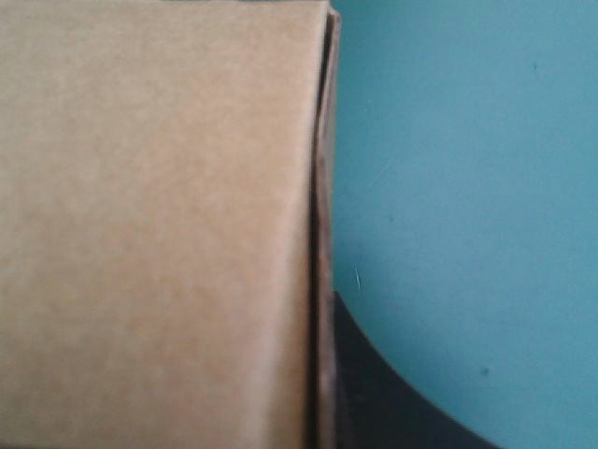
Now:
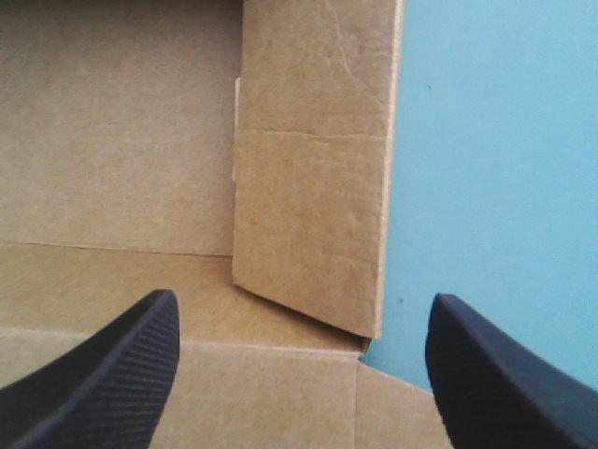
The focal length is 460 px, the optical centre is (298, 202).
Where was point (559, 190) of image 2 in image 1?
out of view
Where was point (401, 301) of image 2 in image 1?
[485, 377]
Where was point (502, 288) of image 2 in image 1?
out of view
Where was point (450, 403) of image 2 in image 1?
on the gripper
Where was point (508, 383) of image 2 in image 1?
on the gripper
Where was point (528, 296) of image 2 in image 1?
out of view
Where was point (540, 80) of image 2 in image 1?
out of view
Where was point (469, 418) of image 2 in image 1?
on the gripper
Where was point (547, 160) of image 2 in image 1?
out of view
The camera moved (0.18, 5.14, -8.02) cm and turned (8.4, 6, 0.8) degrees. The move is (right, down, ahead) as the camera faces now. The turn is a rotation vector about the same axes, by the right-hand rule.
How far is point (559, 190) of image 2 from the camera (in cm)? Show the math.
Same point in image 1: out of view, so can't triangulate
Depth ≈ 31.9 cm
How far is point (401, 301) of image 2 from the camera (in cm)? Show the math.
Same point in image 1: (485, 377)
Lens distortion: small
With the camera's turn undone = (485, 377) rotated by (-8.4, -6, -0.8) degrees = (444, 448)
Shift in y = 448 - 301 = 147 px
Pixels from centre = 448 - 202 = 246 px
Depth = (focal length * move down - pixels from centre * move ahead) / shift = (460 * 5.14 - 246 * (-8.02)) / 147 = (2364.4 - (-1972.92)) / 147 = 4337.32 / 147 = 29.5 cm
